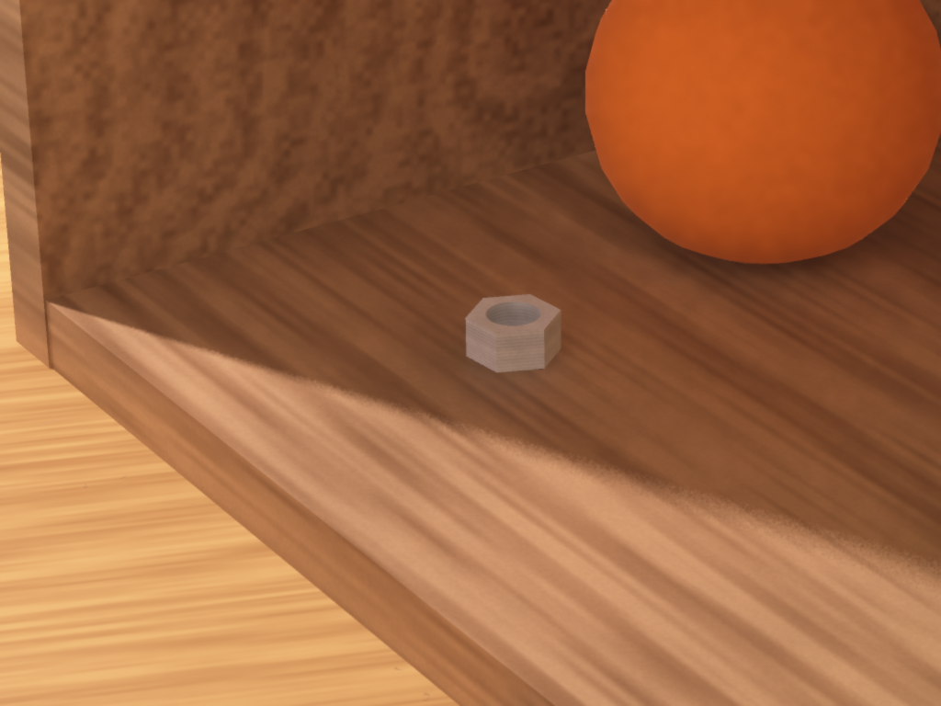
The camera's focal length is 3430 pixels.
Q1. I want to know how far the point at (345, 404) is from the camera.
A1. about 25.3 inches

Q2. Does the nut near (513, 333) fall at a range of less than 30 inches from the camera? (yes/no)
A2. yes

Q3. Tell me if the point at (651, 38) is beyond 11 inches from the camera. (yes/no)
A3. yes

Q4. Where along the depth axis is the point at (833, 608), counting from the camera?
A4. about 22.6 inches

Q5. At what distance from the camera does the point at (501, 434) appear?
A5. about 24.9 inches

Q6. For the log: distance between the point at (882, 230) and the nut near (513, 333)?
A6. about 3.9 inches

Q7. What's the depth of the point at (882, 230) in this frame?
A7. about 27.9 inches

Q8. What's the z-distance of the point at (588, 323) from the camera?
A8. about 26.5 inches

